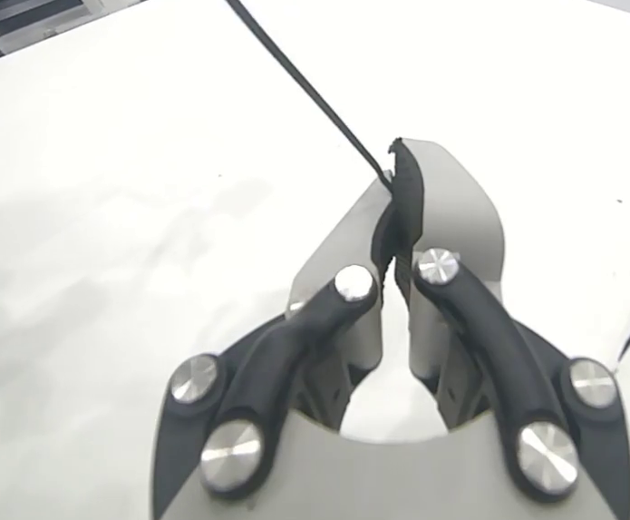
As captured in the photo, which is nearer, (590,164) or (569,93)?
(590,164)

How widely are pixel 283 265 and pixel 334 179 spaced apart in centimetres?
7.2

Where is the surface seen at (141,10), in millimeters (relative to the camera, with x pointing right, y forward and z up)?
(-204, 494, 303)

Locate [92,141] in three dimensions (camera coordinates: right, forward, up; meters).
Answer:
(-0.178, 0.371, 0.103)

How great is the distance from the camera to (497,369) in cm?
7.0

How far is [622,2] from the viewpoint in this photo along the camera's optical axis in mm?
1199

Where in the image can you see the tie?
[298,76]

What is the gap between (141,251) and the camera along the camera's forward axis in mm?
295

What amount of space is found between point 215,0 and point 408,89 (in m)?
0.30

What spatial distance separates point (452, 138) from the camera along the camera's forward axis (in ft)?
0.92

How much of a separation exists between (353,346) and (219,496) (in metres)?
0.04

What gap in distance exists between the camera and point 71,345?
27.1cm

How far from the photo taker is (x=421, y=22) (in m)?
0.36

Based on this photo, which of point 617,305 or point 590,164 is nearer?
point 617,305

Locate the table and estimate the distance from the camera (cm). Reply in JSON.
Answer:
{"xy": [543, 82], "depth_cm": 28.5}

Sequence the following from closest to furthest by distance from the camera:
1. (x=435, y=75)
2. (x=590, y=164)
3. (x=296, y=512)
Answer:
(x=296, y=512), (x=590, y=164), (x=435, y=75)

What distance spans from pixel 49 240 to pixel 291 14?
1.010 ft

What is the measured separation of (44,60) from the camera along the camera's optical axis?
1.526ft

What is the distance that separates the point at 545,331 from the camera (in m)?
0.20
